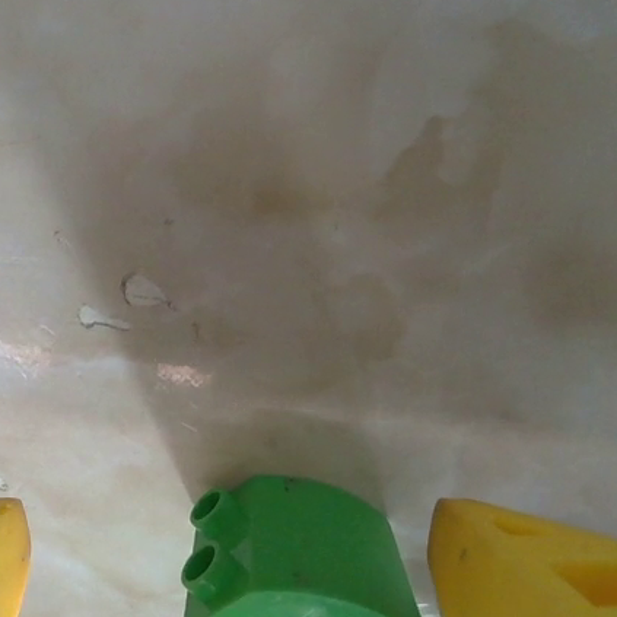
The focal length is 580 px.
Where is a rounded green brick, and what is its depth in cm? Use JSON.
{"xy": [299, 568], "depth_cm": 9.8}
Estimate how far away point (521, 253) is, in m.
0.105
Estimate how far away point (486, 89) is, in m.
0.096
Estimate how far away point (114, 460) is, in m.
0.122
